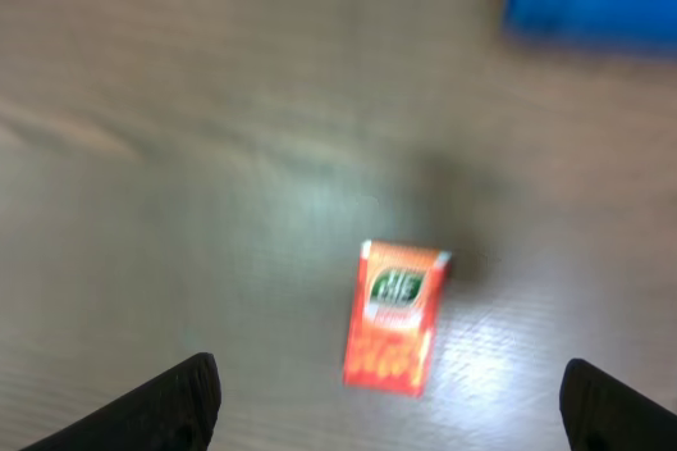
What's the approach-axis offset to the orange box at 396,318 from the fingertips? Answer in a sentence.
In the gripper's forward direction, the gap from the tips to the orange box at 396,318 measures 0.077m.
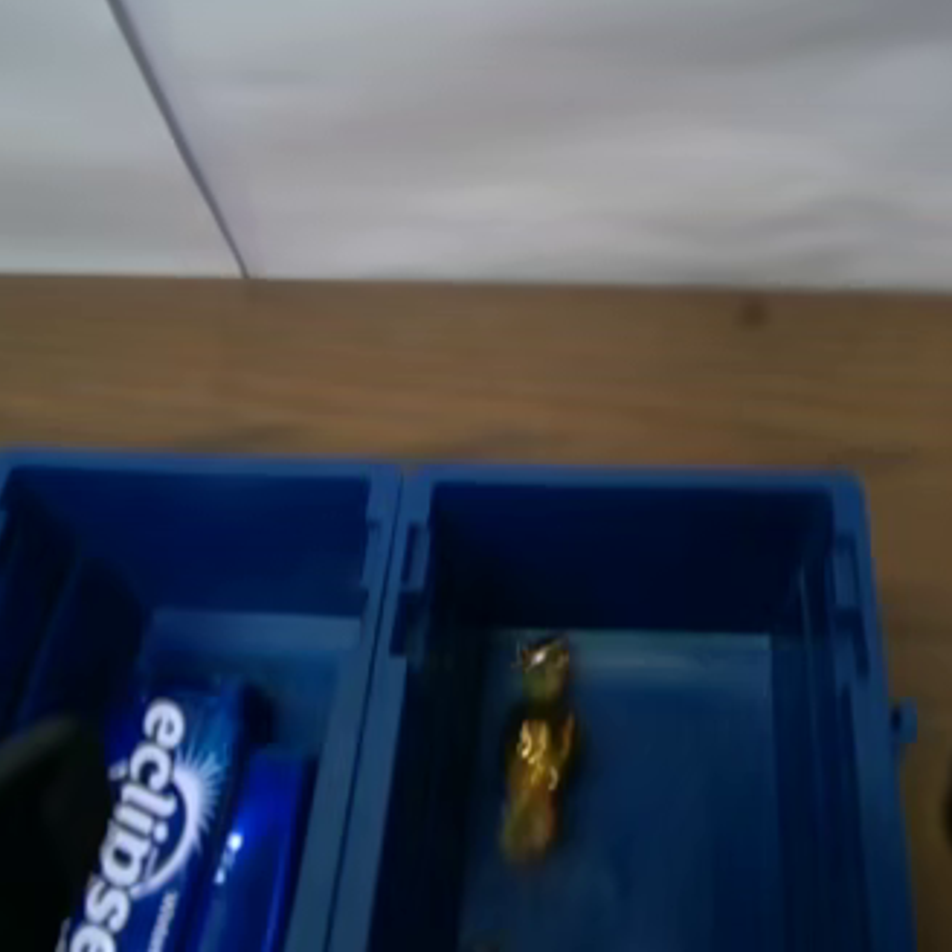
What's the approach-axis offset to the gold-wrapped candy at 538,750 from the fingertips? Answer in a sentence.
In the gripper's forward direction, the gap from the tips to the gold-wrapped candy at 538,750 measures 0.100m.
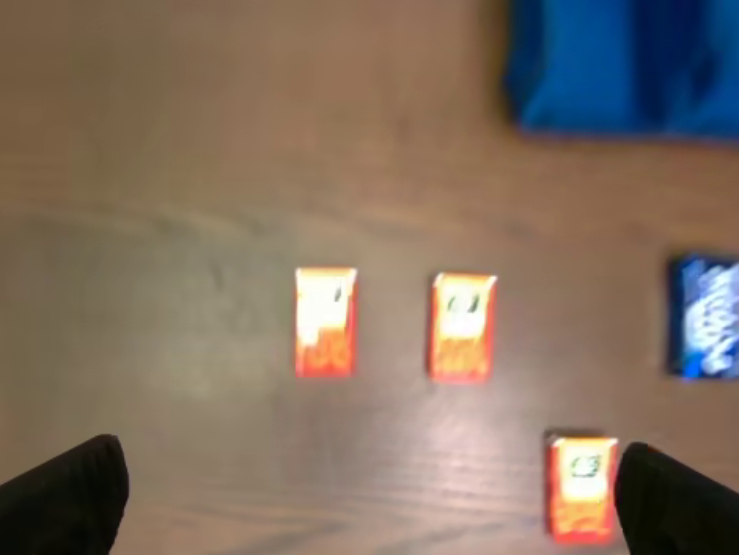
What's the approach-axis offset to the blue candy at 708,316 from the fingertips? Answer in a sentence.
In the gripper's forward direction, the gap from the tips to the blue candy at 708,316 measures 0.208m.
